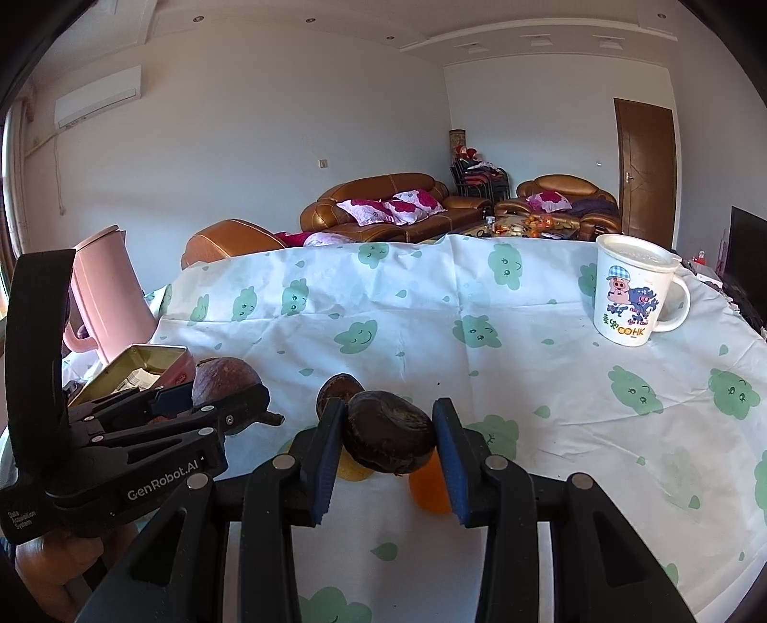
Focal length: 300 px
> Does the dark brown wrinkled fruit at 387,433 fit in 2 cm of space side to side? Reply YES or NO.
NO
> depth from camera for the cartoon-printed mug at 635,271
19.1 cm
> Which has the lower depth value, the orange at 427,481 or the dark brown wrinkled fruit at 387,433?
the dark brown wrinkled fruit
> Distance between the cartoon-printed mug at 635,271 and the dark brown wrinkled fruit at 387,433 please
25.8 cm
